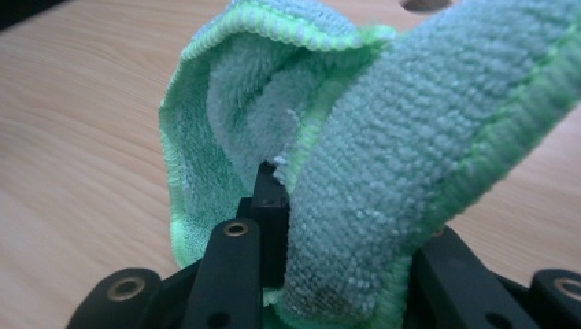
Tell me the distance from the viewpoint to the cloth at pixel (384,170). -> The depth is 0.06 metres.
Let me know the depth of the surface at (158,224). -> Estimated at 0.18 metres.
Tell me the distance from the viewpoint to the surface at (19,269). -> The surface at (19,269) sits about 0.17 metres away.
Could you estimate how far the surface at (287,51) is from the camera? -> It's 0.09 metres away.
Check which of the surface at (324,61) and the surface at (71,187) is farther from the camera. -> It's the surface at (71,187).
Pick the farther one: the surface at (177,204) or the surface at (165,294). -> The surface at (177,204), it's more distant.
